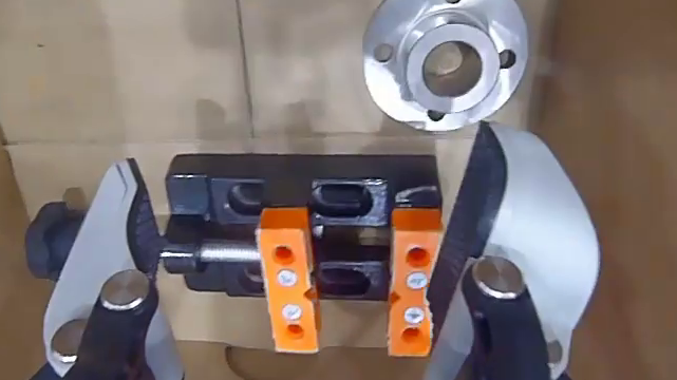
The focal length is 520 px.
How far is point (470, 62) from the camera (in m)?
0.174
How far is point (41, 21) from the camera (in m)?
0.189
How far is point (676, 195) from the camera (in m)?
0.107
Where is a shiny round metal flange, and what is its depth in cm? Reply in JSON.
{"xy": [435, 43], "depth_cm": 16.3}
